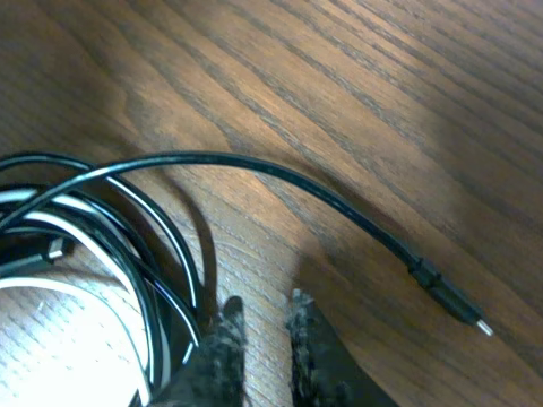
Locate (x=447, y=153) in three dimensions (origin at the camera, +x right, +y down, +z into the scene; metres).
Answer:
(0.064, -0.018, 0.134)

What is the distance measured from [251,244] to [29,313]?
0.283ft

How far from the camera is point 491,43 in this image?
5.49 inches

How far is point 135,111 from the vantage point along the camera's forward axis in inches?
5.57

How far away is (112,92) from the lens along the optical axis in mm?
143

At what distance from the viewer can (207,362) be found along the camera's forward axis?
2.71 inches

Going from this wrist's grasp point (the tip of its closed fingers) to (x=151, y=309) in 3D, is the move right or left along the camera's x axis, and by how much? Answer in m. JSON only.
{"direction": "left", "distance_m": 0.038}

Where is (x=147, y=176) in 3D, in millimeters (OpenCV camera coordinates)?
(-47, -10, 138)

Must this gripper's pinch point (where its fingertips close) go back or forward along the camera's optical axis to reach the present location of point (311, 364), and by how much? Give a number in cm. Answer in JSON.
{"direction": "back", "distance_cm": 2.6}

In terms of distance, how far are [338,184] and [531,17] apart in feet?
0.321

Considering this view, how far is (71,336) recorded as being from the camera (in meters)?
0.131

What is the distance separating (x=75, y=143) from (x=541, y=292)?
0.582ft

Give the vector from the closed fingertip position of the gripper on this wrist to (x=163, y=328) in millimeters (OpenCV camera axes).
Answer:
(-34, 9, 31)

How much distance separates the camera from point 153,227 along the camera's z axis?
13.5cm

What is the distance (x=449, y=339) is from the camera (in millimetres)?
125

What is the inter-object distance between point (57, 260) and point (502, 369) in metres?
0.161

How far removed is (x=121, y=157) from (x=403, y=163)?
105mm

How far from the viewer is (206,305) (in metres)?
0.130

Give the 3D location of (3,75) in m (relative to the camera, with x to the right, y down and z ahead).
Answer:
(-0.110, -0.053, 0.146)

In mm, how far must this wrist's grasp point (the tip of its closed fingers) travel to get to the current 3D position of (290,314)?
35

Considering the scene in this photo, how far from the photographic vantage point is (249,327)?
0.422 ft

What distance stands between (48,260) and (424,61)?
0.159m
